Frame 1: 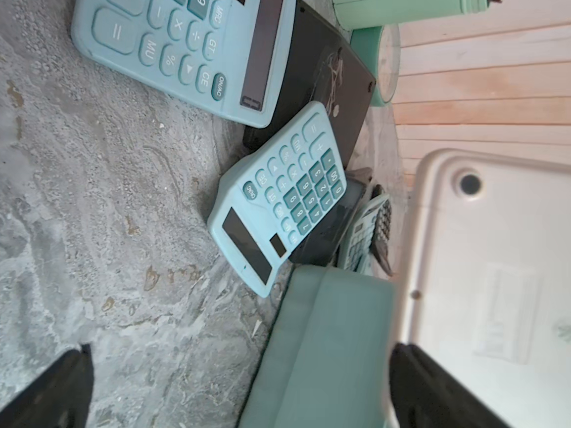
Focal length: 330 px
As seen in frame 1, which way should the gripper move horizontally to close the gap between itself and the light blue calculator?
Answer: left
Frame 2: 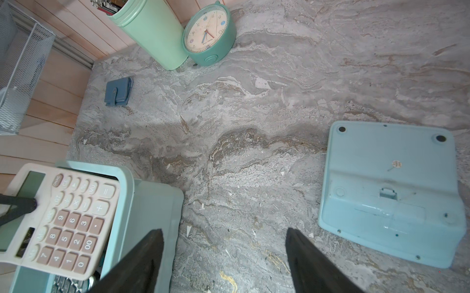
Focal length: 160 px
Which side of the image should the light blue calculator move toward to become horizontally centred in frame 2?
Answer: left
